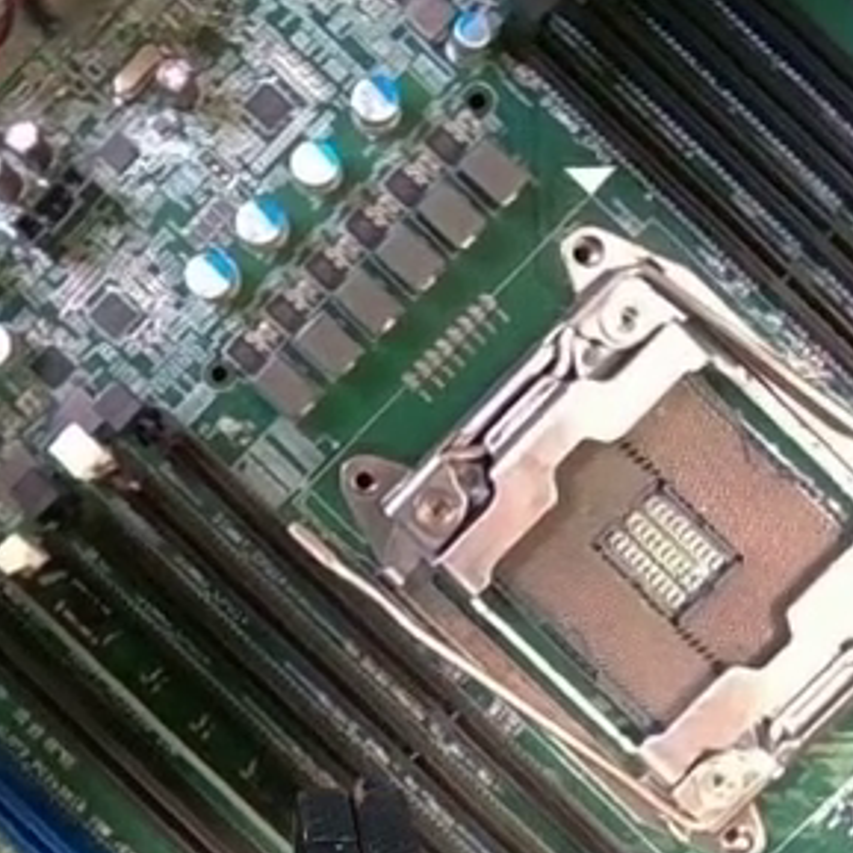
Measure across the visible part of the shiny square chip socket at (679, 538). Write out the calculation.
Physical span ≈ 7.5 cm
Endpoints: (525, 710), (818, 385)
Apparent span = √((818 − 525)² + (710 − 385)²) = 438 px
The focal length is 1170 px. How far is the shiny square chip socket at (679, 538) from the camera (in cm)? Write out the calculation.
Depth = focal length × physical span / apparent span = 1170 × 7.5 / 438 = 20.0 cm
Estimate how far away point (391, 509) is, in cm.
20.5
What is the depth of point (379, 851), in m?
0.135
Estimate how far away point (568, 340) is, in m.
0.202
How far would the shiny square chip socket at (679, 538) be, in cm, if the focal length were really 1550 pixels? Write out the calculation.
Depth = focal length × physical span / apparent span = 1550 × 7.5 / 438 = 26.5 cm
